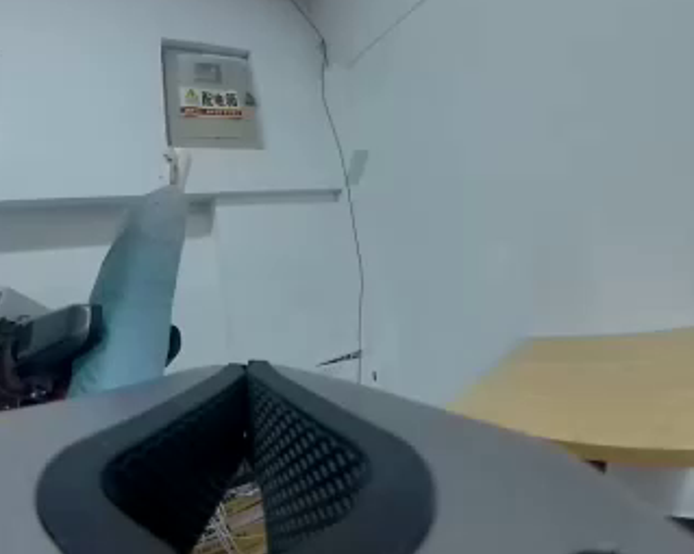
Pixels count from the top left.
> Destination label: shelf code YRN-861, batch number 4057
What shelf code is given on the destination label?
The shelf code is YRN-861.
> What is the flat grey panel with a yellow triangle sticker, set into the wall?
It is an electrical distribution box.
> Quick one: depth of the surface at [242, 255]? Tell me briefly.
I'd estimate 1.30 metres.
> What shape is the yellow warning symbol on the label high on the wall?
Triangle
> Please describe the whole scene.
The view looks across a grey surface with a dark-rimmed opening toward pale walls, with a thin cable running down near the corner. A grey electrical box with a warning label is set into the wall at the upper left, and a light wood-coloured surface is at the right. A tapered pale blue object rises on the left beside some dark equipment.
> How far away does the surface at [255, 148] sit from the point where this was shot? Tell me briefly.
1.34 metres or so.
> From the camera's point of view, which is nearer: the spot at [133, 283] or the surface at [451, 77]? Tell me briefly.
It looks like the spot at [133, 283] is nearer.
